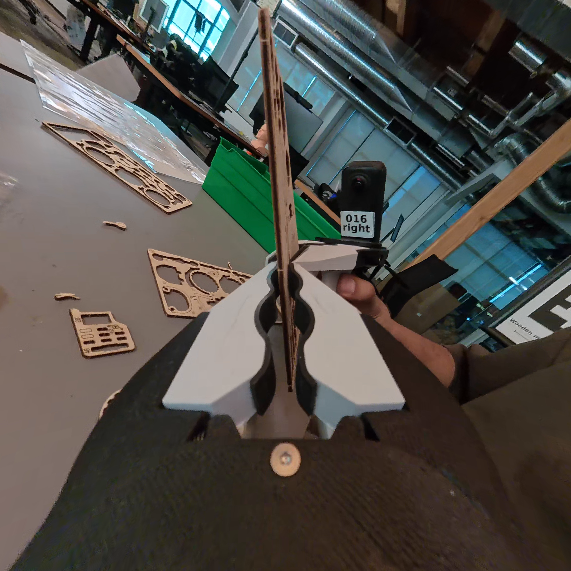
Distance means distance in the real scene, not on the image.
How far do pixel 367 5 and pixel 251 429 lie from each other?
6.16 meters

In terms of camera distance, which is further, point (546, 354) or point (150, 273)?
point (546, 354)

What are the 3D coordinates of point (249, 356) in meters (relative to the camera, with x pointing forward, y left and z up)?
(0.077, 0.011, -0.022)

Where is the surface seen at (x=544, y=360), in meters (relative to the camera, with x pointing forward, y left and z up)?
(0.297, -0.312, -0.091)

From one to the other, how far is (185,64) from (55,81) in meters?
2.18

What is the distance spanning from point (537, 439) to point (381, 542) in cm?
27.5

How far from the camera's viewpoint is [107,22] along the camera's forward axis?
3202 mm

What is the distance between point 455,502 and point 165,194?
0.43 meters

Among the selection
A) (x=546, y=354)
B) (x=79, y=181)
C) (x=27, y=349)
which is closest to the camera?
(x=27, y=349)

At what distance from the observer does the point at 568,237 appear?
3248 millimetres

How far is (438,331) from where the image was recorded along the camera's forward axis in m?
3.94

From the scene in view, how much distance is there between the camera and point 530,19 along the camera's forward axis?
69.37 inches

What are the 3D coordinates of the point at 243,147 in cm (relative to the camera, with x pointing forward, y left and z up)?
(288.3, 47.1, 156.6)

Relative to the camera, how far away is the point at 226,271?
33.1 cm

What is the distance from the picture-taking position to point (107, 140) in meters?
0.39

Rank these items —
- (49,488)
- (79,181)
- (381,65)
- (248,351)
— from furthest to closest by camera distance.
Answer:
(381,65) → (79,181) → (49,488) → (248,351)

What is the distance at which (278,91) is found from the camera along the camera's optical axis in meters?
0.11

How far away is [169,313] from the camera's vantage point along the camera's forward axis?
0.700 ft

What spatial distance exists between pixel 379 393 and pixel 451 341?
15.148 ft

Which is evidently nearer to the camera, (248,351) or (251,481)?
(251,481)

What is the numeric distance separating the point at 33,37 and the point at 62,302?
184.88 inches

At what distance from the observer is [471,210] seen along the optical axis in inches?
92.54

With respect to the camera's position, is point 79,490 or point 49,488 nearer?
point 79,490
